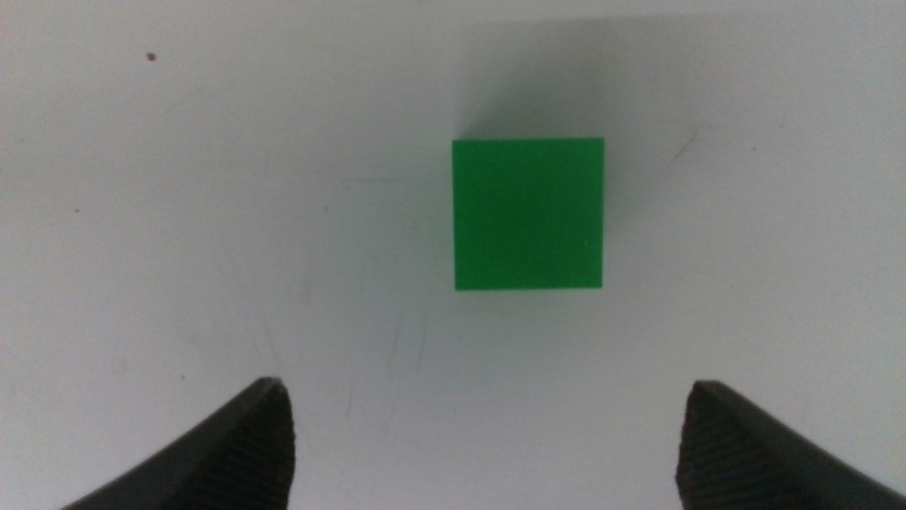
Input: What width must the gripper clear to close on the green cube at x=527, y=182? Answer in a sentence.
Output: To fit around the green cube at x=527, y=182, the fingers should spread 4.6 cm.
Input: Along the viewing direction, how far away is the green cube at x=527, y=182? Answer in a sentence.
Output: The range from the camera to the green cube at x=527, y=182 is 20.0 cm.
